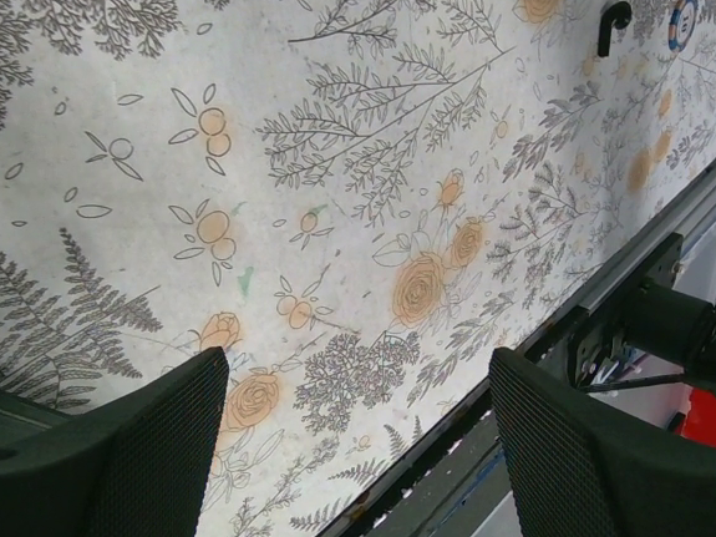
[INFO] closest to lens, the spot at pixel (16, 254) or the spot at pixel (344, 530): the spot at pixel (16, 254)
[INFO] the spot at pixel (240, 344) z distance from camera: 22.1 cm
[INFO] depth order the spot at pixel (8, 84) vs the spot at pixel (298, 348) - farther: the spot at pixel (298, 348)
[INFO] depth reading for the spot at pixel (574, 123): 34.1 cm
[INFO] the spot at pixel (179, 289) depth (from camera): 19.4 cm
